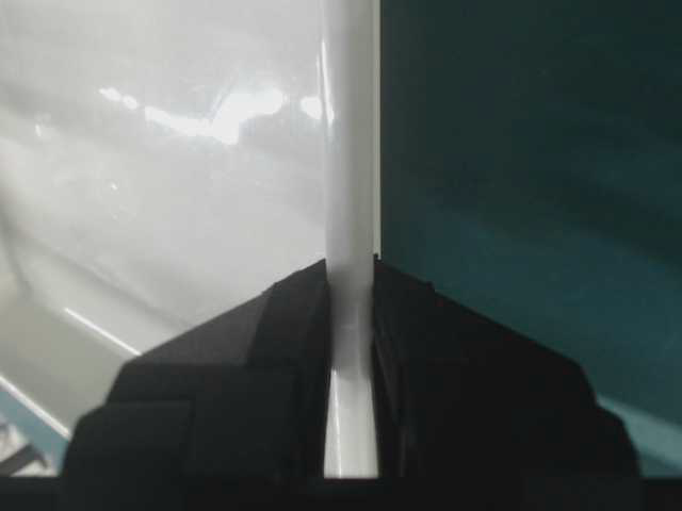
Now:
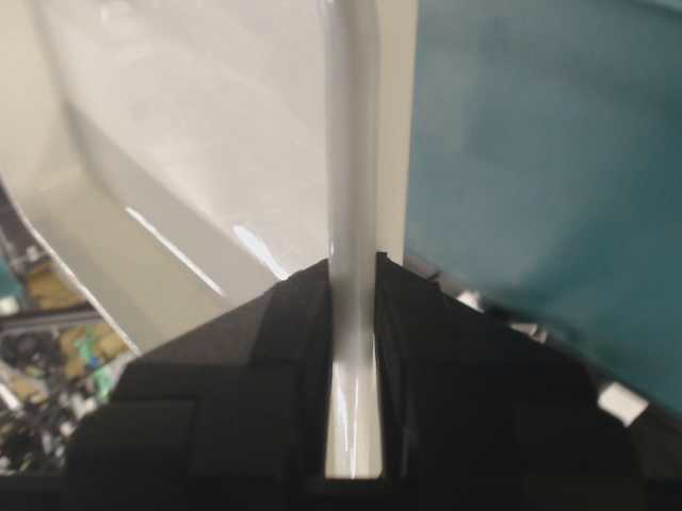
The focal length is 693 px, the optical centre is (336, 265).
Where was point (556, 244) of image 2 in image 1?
out of view
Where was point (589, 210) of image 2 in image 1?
out of view
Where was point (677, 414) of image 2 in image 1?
out of view
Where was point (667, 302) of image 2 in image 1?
out of view
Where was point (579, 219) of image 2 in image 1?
out of view
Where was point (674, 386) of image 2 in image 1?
out of view
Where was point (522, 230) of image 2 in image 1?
out of view
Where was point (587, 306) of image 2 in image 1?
out of view
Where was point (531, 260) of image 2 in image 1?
out of view
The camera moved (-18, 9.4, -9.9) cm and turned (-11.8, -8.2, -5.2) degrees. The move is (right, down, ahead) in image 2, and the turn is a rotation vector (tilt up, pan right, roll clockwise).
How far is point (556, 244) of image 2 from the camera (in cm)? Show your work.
Match in image 1: out of view, so can't triangulate
Estimated depth ≈ 52.6 cm
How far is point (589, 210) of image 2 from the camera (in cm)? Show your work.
Match in image 1: out of view, so can't triangulate
Estimated depth ≈ 48.7 cm
